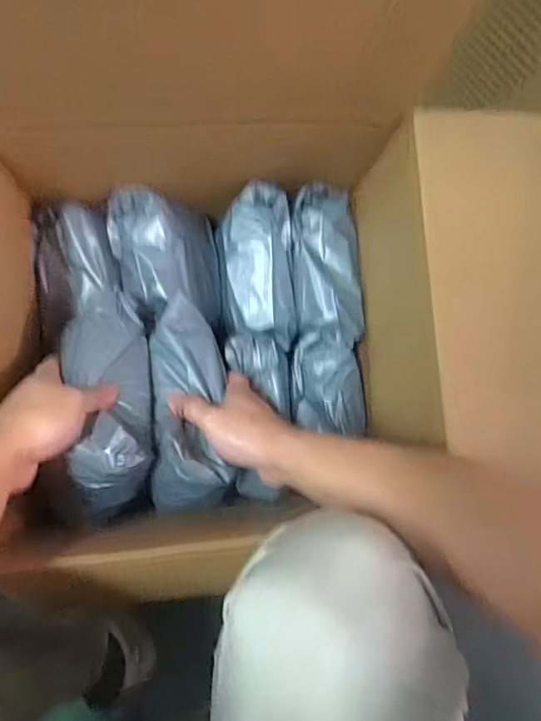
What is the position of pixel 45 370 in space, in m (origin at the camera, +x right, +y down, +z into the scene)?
(-0.194, 0.008, 0.465)

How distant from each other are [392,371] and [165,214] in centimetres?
29.0

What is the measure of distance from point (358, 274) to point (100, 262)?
0.282m

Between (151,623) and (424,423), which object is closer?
(424,423)

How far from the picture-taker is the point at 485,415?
0.443m

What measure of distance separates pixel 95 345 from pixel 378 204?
309 millimetres

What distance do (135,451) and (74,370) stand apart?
100 mm

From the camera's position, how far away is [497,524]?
0.306m

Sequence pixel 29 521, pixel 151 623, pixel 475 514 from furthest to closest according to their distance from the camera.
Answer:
pixel 151 623 > pixel 29 521 > pixel 475 514

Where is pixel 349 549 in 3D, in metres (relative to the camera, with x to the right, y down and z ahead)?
(0.042, 0.102, 0.290)

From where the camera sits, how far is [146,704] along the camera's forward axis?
0.645m

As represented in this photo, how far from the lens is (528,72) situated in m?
0.634

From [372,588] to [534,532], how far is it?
9.8 cm

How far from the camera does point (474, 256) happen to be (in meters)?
0.448

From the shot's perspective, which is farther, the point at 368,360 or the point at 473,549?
the point at 368,360

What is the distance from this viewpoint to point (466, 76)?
0.697m

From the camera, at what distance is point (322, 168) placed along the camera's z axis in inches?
22.39

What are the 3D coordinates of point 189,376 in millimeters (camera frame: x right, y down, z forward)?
(-76, 15, 504)

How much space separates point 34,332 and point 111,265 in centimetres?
11.1

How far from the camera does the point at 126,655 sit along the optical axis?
0.653 m

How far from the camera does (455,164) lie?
44.5 cm

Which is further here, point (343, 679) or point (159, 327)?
point (159, 327)

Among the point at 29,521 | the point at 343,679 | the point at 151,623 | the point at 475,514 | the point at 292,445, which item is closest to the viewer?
the point at 343,679
